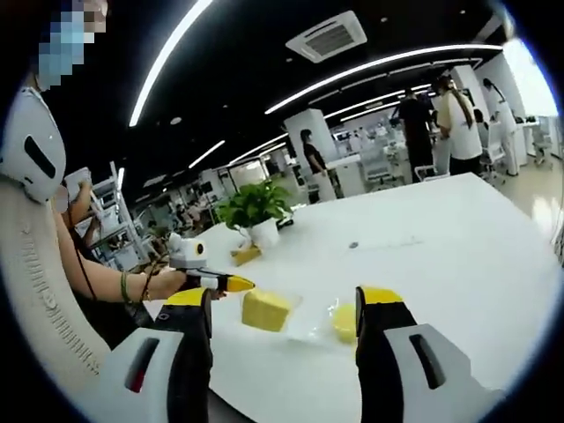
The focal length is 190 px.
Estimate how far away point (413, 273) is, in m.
0.36
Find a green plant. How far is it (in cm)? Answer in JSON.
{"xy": [257, 203], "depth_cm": 84.8}
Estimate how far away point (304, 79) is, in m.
3.29
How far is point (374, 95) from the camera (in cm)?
504.7
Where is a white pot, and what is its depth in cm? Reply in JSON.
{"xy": [265, 235], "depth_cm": 88.9}
